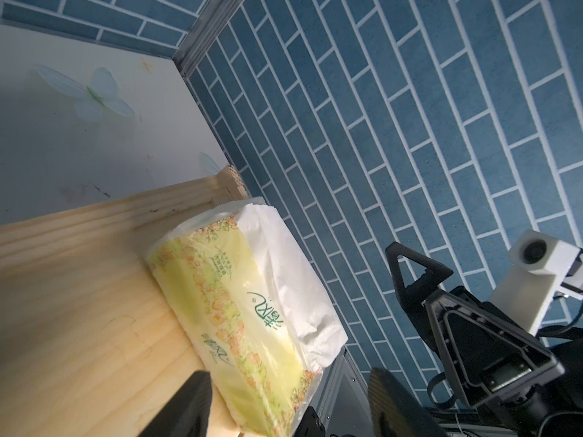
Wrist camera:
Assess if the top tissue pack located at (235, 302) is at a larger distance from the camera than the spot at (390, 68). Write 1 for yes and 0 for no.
0
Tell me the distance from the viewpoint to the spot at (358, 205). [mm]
Close to 538 mm.
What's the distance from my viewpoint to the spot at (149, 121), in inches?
Roughly 17.7 in from the viewpoint.
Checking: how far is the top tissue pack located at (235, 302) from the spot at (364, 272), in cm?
It's about 50.3 cm.
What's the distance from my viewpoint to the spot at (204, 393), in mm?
Looks like 82 mm.
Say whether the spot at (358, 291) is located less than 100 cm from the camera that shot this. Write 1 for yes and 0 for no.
1
